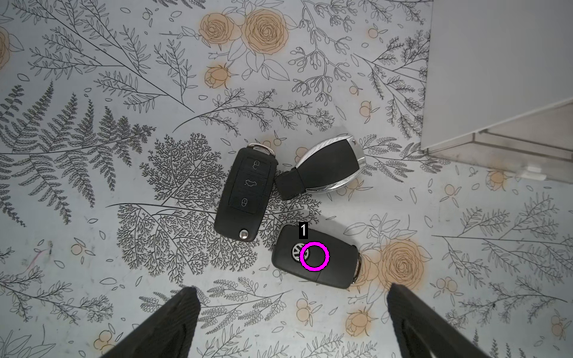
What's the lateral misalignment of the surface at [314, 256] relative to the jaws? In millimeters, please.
18 millimetres to the right
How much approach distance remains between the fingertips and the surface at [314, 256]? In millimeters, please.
approx. 45 millimetres
